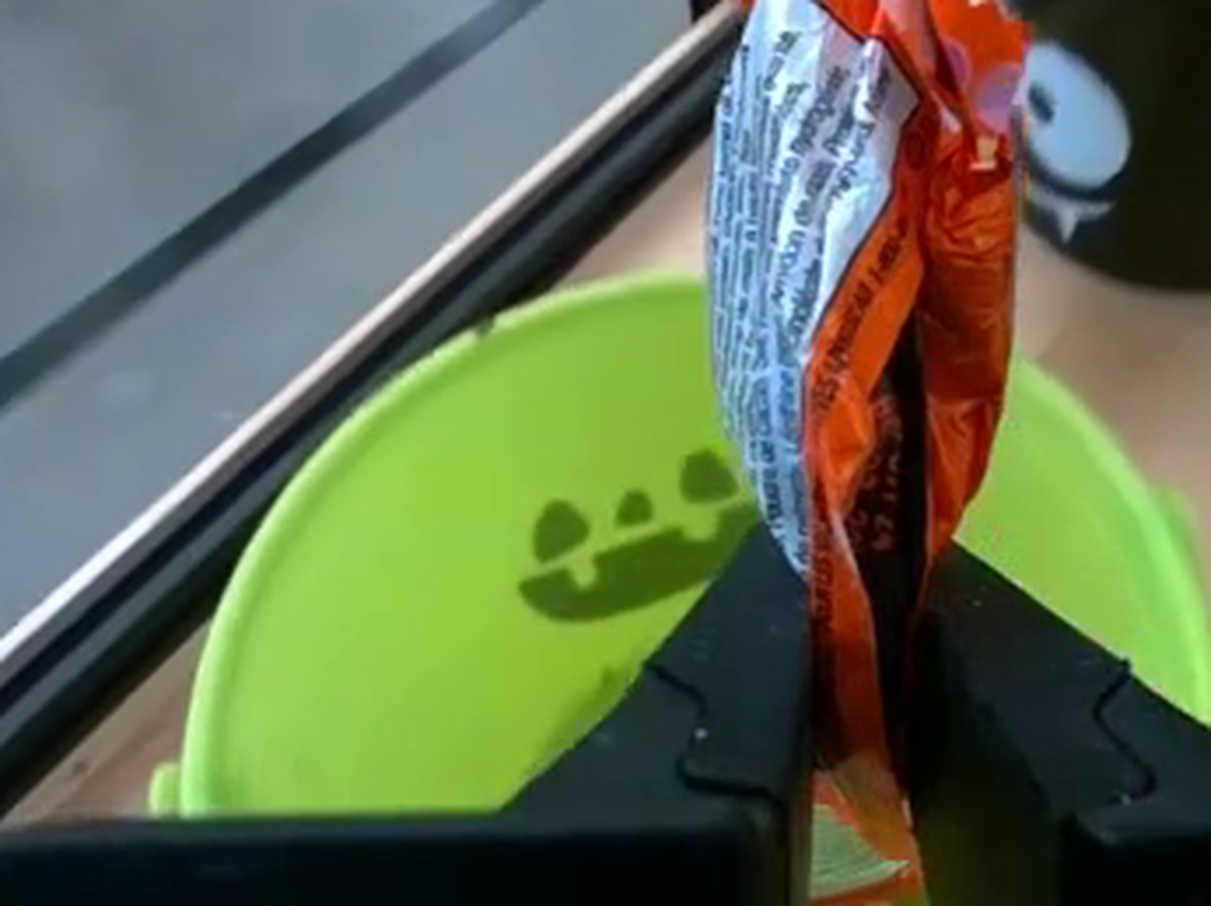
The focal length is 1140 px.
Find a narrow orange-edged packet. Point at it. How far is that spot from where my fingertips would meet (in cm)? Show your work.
Where the fingertips would meet: at (857, 579), depth ≈ 11.0 cm
Narrow orange-edged packet: at (862, 145), depth ≈ 8.1 cm
Forward = object depth - fingertip depth = 8.1 - 11.0 = -2.9 cm
Right of the fingertips ≈ -0.2 cm
Down from the fingertips ≈ -3.6 cm
Total distance = √(forward² + right² + down²) = √((-2.9)² + (-0.2)² + (-3.6)²) = 4.6 cm
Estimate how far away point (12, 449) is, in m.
1.375
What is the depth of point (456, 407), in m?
0.202
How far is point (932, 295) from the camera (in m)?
0.085
